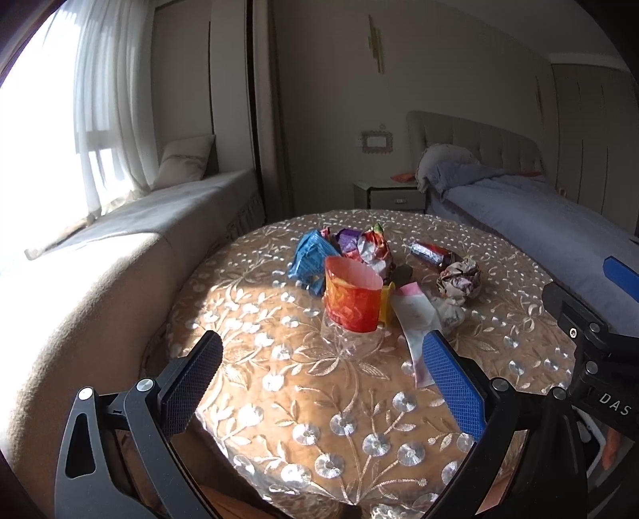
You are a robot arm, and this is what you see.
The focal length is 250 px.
Can you tell me which is farther away, the surface at 385,263 or the surface at 325,99? The surface at 325,99.
Would you say the surface at 443,208 lies more than 1.1 m from where the camera is? Yes.
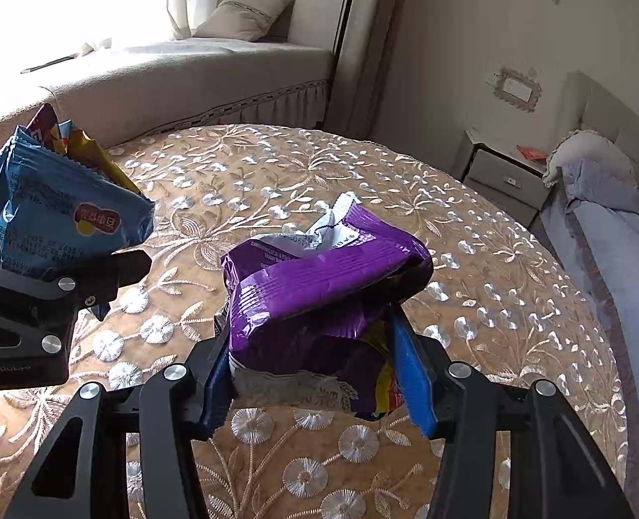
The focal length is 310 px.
Can you tell me which is farther away, the surface at 301,96 or the surface at 207,349? The surface at 301,96.
Would you say the surface at 255,133 lies more than 1 m from where the camera is? No.
